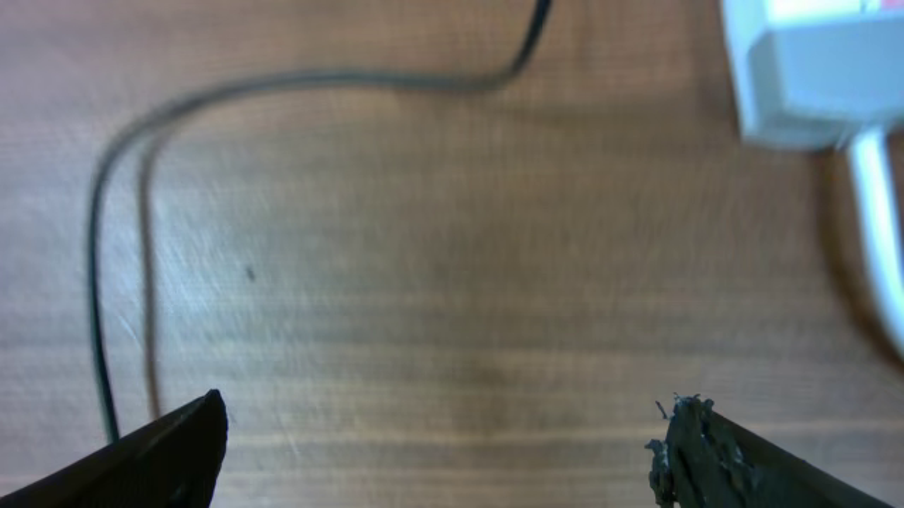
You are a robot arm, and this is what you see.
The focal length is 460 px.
The white adapter at (814, 48) closer than 31 centimeters to the fingertips? Yes or no? Answer: Yes.
